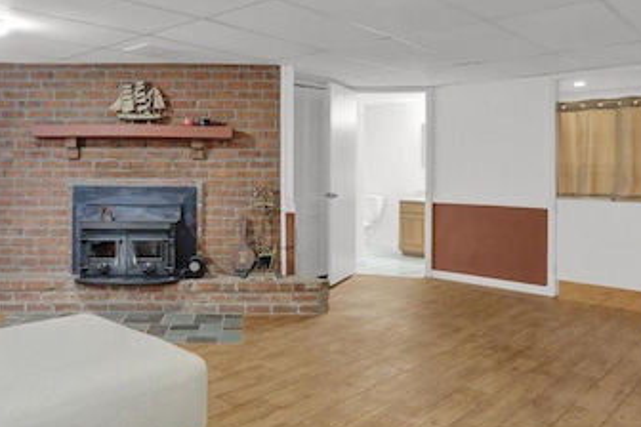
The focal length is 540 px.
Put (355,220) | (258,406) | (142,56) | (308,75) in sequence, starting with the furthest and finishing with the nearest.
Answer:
(355,220) > (308,75) > (142,56) > (258,406)

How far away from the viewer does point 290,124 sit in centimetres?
479

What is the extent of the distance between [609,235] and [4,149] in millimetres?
5898

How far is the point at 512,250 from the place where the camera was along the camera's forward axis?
580 cm

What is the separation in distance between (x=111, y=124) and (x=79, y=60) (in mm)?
604

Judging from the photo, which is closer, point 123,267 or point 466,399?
point 466,399

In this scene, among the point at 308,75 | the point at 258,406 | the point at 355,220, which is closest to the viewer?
the point at 258,406

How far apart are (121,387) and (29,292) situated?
2.87m

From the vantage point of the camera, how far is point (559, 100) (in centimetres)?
588

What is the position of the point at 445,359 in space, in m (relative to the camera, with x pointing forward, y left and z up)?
(3.68, -0.78, -0.93)

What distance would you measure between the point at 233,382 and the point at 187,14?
216 cm

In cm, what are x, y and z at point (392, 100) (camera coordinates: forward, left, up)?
(791, -100, 167)

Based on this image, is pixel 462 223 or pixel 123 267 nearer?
pixel 123 267

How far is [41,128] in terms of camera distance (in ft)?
14.3

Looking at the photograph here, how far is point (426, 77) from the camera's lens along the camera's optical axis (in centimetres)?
544

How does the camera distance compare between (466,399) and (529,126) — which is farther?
(529,126)

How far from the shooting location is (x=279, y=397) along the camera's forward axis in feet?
9.81

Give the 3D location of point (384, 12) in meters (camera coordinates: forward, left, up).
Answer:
(3.07, -0.35, 1.16)

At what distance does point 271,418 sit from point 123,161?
2832mm

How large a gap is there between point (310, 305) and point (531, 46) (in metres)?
2.63

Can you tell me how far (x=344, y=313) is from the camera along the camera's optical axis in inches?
185

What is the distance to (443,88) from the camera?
6166 millimetres

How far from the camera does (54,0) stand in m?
2.75
